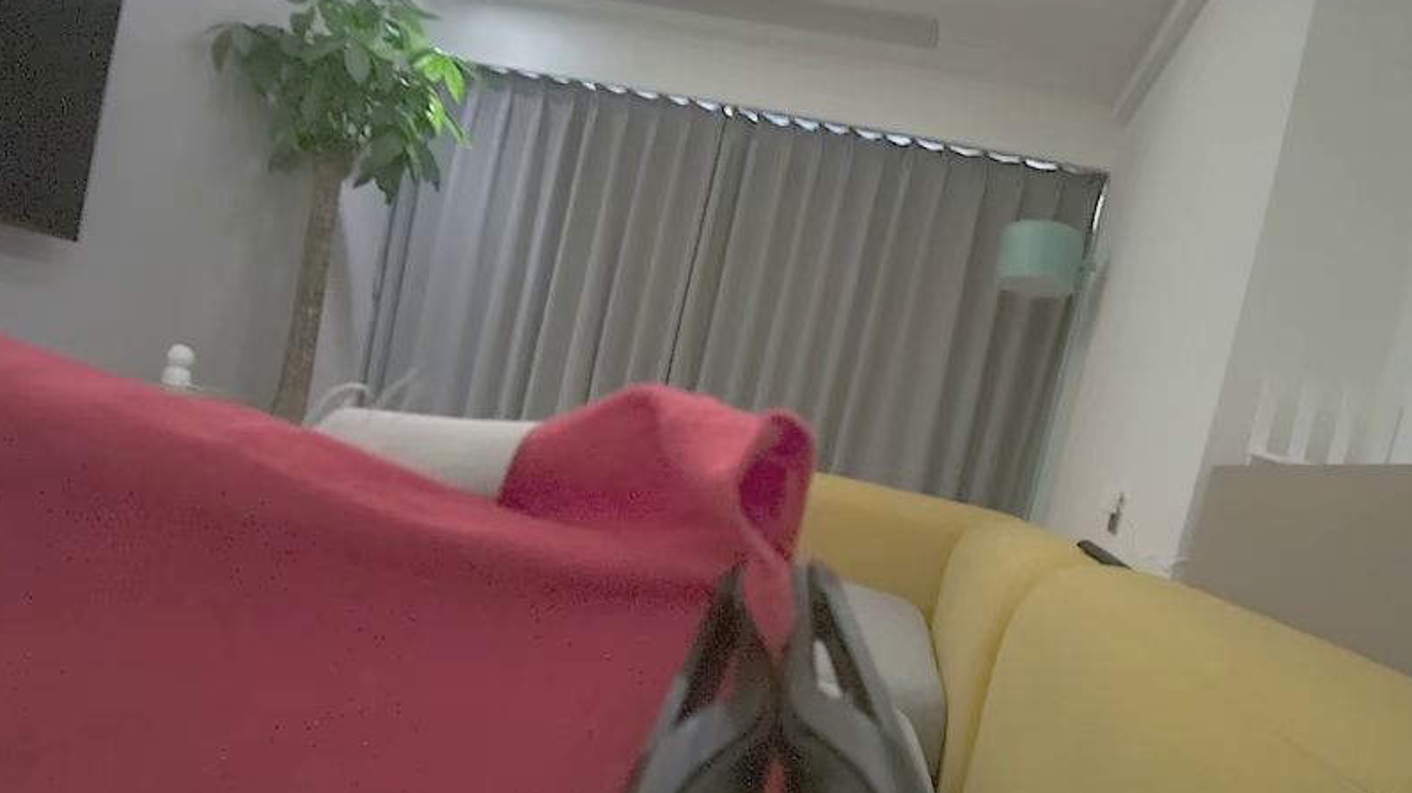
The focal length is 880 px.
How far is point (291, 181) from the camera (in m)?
3.223
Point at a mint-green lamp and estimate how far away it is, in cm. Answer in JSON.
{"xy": [1042, 247], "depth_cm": 298.7}
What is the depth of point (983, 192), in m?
3.536
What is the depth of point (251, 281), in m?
3.127
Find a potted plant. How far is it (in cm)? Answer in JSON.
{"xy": [355, 82], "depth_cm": 288.3}
